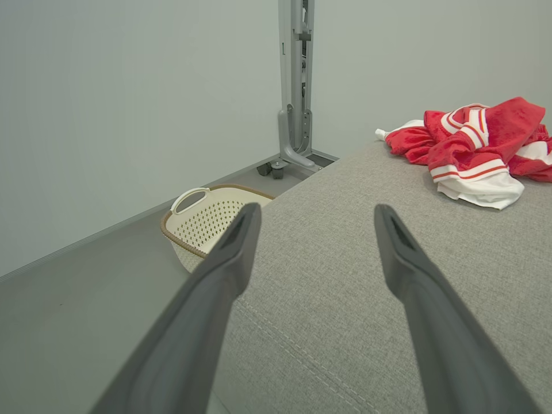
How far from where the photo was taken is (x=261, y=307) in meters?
0.259

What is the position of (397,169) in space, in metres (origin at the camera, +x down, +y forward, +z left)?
(-0.056, 0.395, -0.179)

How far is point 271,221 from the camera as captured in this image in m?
0.335

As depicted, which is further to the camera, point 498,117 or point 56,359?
point 56,359

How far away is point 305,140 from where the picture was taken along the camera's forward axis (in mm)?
1113

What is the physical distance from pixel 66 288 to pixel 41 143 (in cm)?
31.2

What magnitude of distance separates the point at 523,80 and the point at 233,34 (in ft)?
2.470

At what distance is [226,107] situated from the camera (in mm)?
849

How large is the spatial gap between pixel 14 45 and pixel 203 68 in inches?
14.72

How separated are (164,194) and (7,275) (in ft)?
1.239

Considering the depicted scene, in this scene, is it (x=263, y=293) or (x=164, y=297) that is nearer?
(x=263, y=293)

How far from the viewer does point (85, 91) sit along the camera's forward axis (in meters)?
0.622

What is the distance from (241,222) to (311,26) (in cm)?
102.7

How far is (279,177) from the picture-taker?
1082 millimetres

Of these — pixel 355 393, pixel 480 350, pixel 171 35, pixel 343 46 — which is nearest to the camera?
pixel 480 350

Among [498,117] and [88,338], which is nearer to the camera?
[498,117]

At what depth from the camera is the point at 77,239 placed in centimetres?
73.7

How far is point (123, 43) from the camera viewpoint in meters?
0.628

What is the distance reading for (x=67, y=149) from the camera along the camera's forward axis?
64.4 centimetres

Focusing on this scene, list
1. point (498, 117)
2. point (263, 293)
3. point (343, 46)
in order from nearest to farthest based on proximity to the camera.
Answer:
point (263, 293), point (498, 117), point (343, 46)

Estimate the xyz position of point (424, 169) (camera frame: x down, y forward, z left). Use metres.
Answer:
(-0.055, 0.386, -0.216)

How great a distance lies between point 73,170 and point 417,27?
926mm

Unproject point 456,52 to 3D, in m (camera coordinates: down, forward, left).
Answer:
(-0.404, 0.657, -0.466)
